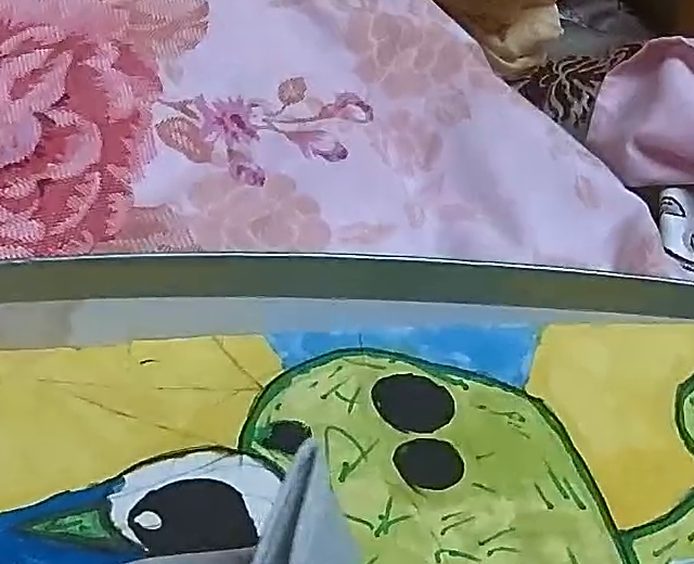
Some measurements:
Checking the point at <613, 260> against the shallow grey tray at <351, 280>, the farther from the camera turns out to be the point at <613, 260>.
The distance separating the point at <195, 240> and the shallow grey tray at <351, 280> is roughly 2.8 in.
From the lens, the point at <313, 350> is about 10.2 in away.
